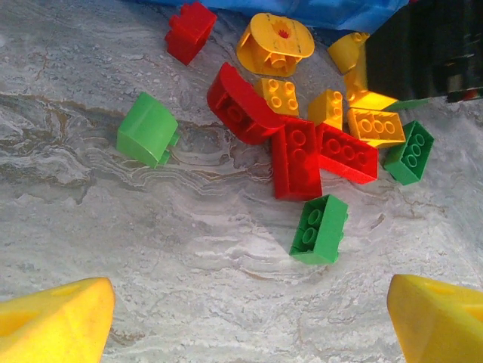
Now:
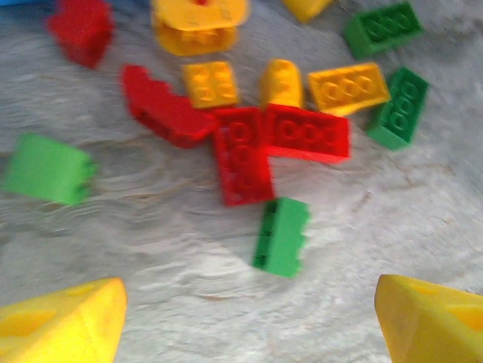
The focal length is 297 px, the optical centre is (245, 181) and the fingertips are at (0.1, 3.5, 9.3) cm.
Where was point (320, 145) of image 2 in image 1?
[355, 164]
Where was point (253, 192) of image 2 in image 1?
[305, 187]
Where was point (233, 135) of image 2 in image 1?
[293, 139]
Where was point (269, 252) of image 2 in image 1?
[315, 239]
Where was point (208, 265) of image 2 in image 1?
[255, 245]
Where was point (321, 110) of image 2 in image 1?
[357, 137]
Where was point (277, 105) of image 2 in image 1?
[327, 125]
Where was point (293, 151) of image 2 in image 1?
[336, 163]
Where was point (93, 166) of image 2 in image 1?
[177, 137]
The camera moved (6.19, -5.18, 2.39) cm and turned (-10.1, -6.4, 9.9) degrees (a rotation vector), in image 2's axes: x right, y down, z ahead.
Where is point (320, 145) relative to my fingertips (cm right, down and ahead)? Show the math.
Same point in image 1: (355, 164)
Lens distortion: small
Without the rotation = (355, 164) rotated by (10.1, 6.4, -9.9) degrees = (389, 85)
Shift in x = 389 - 320 = 69 px
Pixels from centre = 389 - 245 = 144 px
Depth = (focal length × move right - pixels from centre × move ahead) / shift = (297 × 6.19 - 144 × 2.39) / 69 = (1838.43 - 344.16) / 69 = 1494.27 / 69 = 21.7 cm
Right of the camera = (x - centre x) × depth / focal length = (320 - 245) × 21.7 / 297 = 5.5 cm
Down from the camera = (y - centre y) × depth / focal length = (145 - 181) × 21.7 / 297 = -2.6 cm
Offset = (right, down, depth) - fingertips = (5.5, -2.6, 21.7) - (0.1, 3.5, 9.3) = (5.4, -6.1, 12.4) cm
Would the fingertips close on that exact spot? no
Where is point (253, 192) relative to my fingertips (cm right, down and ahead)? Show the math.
Same point in image 1: (305, 187)
Lens distortion: small
Without the rotation = (305, 187) rotated by (10.1, 6.4, -9.9) degrees = (337, 120)
Shift in x = 337 - 253 = 84 px
Pixels from centre = 337 - 245 = 92 px
Depth = (focal length × move right - pixels from centre × move ahead) / shift = (297 × 6.19 - 92 × 2.39) / 84 = (1838.43 - 219.88) / 84 = 1618.55 / 84 = 19.3 cm
Right of the camera = (x - centre x) × depth / focal length = (253 - 245) × 19.3 / 297 = 0.5 cm
Down from the camera = (y - centre y) × depth / focal length = (192 - 181) × 19.3 / 297 = 0.7 cm
Offset = (right, down, depth) - fingertips = (0.5, 0.7, 19.3) - (0.1, 3.5, 9.3) = (0.4, -2.8, 10.0) cm
Would the fingertips close on that exact spot? no
